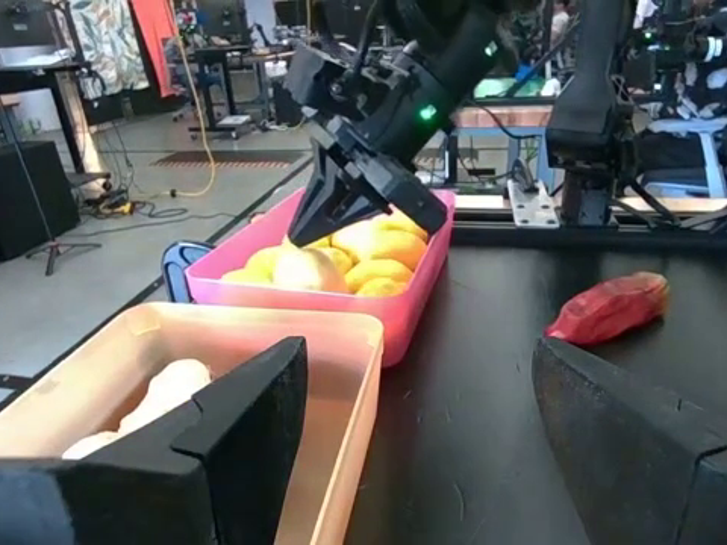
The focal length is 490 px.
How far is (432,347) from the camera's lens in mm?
396

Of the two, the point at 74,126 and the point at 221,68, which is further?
the point at 221,68

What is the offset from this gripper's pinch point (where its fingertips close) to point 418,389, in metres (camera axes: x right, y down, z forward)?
(0.026, 0.064, 0.242)

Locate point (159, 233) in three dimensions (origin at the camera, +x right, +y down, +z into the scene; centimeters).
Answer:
(-127.1, -24.1, 311.2)

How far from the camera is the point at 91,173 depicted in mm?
3872

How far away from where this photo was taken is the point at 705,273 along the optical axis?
469mm

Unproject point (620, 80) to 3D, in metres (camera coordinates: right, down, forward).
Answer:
(0.267, -0.199, 0.498)

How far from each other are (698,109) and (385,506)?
1.696 m

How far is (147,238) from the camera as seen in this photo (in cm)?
304.6

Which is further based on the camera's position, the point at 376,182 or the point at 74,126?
the point at 74,126

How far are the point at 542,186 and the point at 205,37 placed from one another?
5263 mm

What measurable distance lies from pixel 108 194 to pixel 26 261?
37.94 inches

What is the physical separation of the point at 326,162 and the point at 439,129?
84 mm

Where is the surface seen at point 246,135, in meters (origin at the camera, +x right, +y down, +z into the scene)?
(-1.276, -1.495, 5.412)

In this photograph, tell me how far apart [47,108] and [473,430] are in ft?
14.445

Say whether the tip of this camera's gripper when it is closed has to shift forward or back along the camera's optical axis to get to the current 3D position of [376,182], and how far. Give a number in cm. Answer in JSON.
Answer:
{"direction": "forward", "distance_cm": 18.6}

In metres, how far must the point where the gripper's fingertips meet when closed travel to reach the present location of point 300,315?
0.225

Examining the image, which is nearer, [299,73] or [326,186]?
[299,73]

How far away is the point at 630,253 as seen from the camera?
52.3cm

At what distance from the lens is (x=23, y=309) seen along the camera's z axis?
233.0 cm

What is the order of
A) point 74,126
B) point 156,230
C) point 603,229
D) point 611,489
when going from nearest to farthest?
1. point 611,489
2. point 603,229
3. point 156,230
4. point 74,126

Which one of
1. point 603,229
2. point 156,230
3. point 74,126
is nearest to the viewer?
point 603,229

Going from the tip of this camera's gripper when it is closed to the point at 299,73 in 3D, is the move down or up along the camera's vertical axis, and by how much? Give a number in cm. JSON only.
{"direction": "up", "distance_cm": 14.4}

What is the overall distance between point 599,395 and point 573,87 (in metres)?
0.512

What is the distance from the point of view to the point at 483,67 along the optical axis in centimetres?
33.2

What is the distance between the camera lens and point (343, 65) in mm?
306

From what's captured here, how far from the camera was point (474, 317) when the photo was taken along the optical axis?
0.431 m
